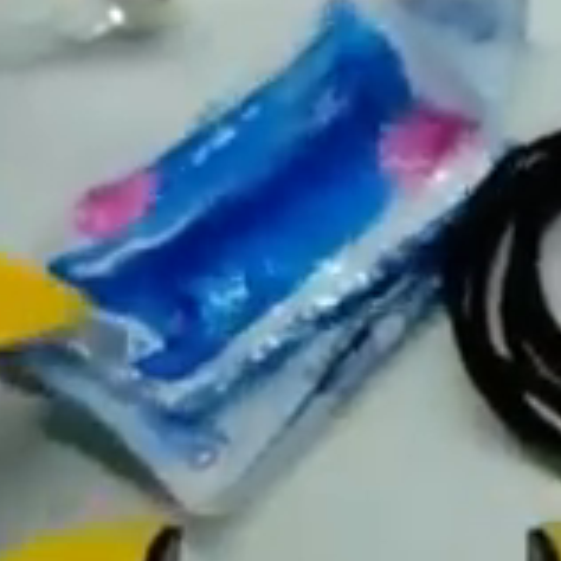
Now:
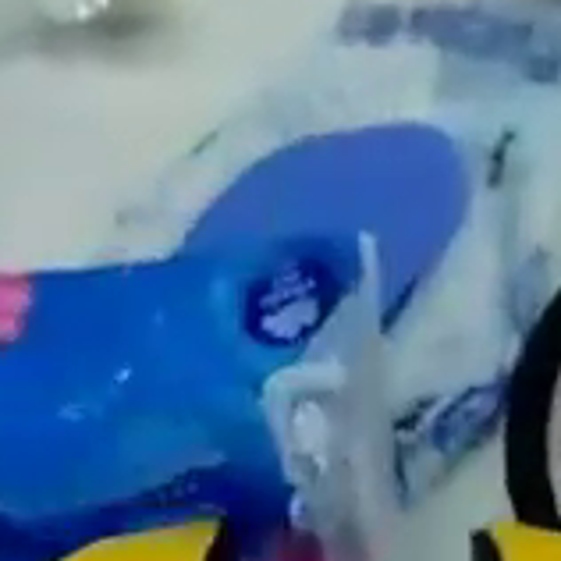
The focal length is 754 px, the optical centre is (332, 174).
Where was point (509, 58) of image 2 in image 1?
[453, 28]
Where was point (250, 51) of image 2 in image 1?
[244, 47]
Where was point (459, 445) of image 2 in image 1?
[414, 312]
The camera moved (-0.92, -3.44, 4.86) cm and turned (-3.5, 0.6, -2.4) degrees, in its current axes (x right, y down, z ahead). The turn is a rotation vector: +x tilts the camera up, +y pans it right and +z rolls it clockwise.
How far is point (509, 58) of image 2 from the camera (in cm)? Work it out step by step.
Same point in image 1: (453, 28)
Lens distortion: small
Without the rotation = (453, 28) rotated by (3.5, -0.6, 2.4) degrees = (454, -15)
Shift in y = -15 - 58 = -73 px
Pixels from centre = -15 - 174 = -189 px
Depth = (focal length * move down - pixels from centre * move ahead) / shift = (754 * (-3.44) - (-189) * 4.86) / (-73) = (-2593.76 - (-918.54)) / (-73) = -1675.22 / (-73) = 22.9 cm
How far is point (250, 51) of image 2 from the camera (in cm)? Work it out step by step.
Same point in image 1: (244, 47)
Lens distortion: small
Without the rotation = (244, 47) rotated by (3.5, -0.6, 2.4) degrees = (241, -5)
Shift in y = -5 - 51 = -56 px
Pixels from centre = -5 - 174 = -179 px
Depth = (focal length * move down - pixels from centre * move ahead) / shift = (754 * (-3.44) - (-179) * 4.86) / (-56) = (-2593.76 - (-869.94)) / (-56) = -1723.82 / (-56) = 30.8 cm
